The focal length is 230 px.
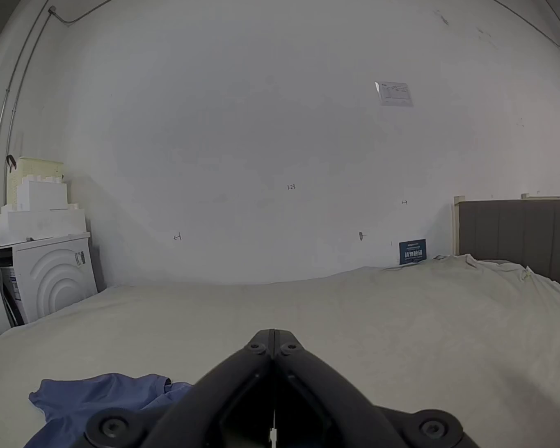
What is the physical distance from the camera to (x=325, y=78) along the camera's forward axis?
1136mm

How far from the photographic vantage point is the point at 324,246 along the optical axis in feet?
3.888

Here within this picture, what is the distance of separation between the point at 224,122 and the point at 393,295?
45.23 inches

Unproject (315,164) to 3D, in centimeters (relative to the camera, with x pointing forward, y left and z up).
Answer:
(116.7, -18.2, 30.6)

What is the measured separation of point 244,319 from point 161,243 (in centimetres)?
78.8

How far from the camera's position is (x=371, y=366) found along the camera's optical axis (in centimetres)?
40.3

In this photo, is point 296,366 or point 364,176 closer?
point 296,366

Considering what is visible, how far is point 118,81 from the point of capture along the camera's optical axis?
1.159 meters

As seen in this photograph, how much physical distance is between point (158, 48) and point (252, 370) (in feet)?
5.994

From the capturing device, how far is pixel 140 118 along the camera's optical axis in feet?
3.852

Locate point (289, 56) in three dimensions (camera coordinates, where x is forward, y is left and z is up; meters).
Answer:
(1.130, -0.059, 0.977)

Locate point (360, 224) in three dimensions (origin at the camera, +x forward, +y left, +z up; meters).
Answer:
(1.176, -0.420, -0.002)

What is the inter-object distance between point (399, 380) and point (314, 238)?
874 millimetres

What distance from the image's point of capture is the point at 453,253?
1.131m

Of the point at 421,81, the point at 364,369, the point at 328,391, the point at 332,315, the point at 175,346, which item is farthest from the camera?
the point at 421,81

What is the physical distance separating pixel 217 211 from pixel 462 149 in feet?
5.054

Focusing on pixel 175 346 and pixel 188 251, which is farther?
pixel 188 251

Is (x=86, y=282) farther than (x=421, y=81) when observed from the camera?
No

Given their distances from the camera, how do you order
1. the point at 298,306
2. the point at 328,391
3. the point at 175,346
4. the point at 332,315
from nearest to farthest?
1. the point at 328,391
2. the point at 175,346
3. the point at 332,315
4. the point at 298,306

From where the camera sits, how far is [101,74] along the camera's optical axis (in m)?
1.157

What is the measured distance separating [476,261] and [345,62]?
4.160 ft

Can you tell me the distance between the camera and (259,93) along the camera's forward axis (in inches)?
45.30

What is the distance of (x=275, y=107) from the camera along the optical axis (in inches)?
45.45
